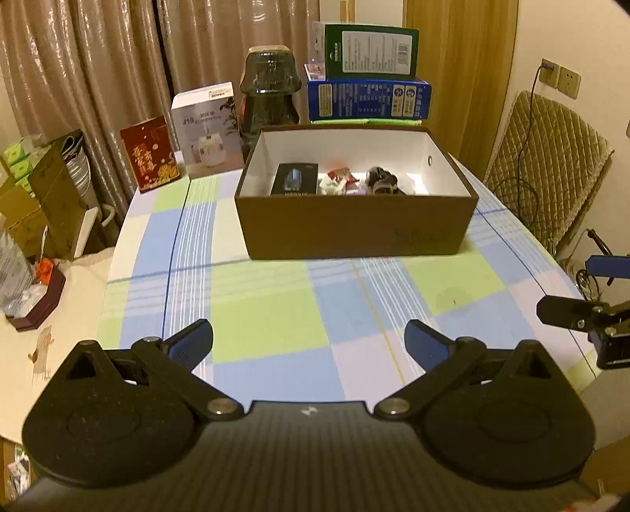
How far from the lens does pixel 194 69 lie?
1.252m

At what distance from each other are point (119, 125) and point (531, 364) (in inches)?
71.15

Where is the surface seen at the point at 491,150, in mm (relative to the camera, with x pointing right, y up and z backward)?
(772, 424, -1014)

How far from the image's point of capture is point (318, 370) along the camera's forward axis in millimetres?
327

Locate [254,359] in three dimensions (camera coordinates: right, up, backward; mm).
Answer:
(-66, -133, -338)

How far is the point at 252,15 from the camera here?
1109mm

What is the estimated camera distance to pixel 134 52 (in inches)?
40.45

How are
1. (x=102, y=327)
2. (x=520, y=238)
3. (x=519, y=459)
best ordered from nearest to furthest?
(x=519, y=459), (x=102, y=327), (x=520, y=238)

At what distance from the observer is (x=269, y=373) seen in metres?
0.325

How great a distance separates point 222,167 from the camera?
63.4cm

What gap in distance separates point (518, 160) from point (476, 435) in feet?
3.544

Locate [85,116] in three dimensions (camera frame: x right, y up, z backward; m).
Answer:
(-1.192, 0.718, -1.102)

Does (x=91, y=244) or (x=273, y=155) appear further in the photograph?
(x=91, y=244)

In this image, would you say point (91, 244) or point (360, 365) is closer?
point (360, 365)

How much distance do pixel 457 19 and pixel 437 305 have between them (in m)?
0.866

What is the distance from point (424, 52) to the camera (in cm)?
68.0

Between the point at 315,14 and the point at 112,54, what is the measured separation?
3.500 ft

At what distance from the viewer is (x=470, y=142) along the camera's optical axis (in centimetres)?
96.6

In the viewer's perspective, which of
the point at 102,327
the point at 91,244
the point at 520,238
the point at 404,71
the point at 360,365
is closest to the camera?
the point at 360,365

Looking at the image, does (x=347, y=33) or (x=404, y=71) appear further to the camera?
(x=404, y=71)

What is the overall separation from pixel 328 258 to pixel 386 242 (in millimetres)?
91

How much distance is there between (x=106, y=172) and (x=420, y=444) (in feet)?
6.004

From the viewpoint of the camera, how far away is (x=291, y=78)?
1.681ft
